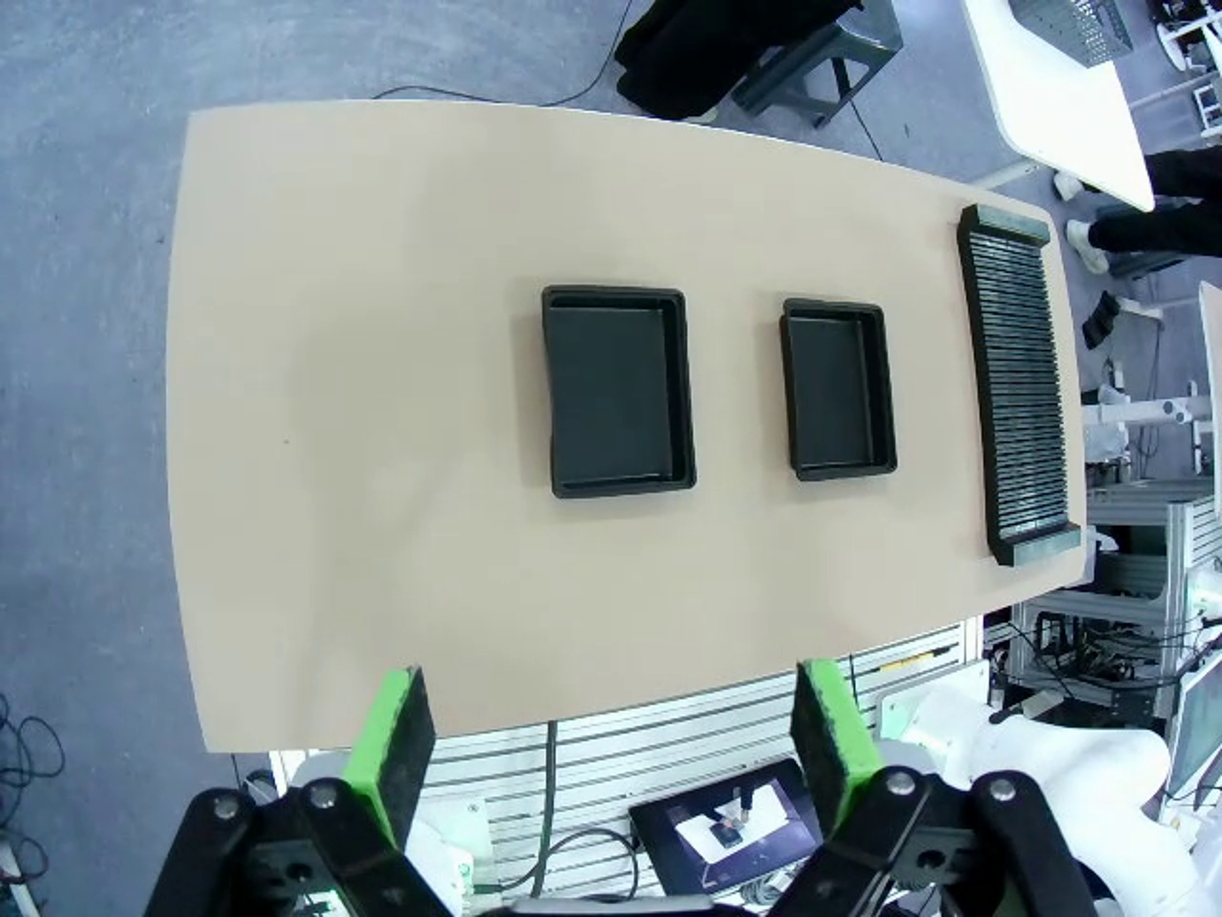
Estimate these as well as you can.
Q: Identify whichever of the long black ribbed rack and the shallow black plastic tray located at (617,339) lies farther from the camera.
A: the long black ribbed rack
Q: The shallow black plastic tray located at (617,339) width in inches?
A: approx. 5.1 inches
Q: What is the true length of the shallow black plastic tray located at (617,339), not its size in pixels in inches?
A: approx. 7.5 inches
